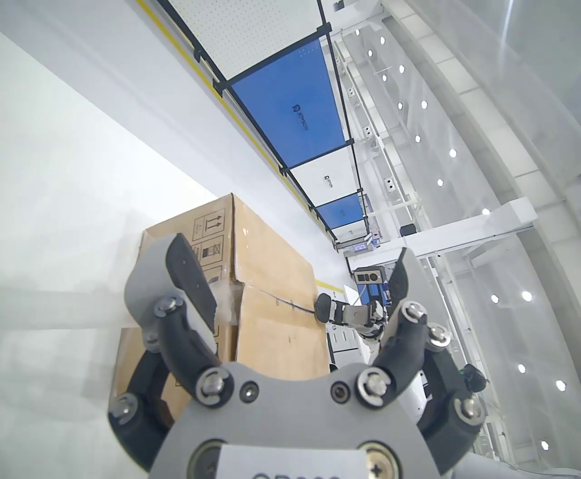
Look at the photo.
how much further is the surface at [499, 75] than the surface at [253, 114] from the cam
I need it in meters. My estimate is 1.8 meters.
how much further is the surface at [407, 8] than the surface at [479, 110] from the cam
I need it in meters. My estimate is 1.3 meters.
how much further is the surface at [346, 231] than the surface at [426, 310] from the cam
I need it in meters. My estimate is 5.3 meters.
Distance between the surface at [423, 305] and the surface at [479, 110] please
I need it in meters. Roughly 6.9 meters.
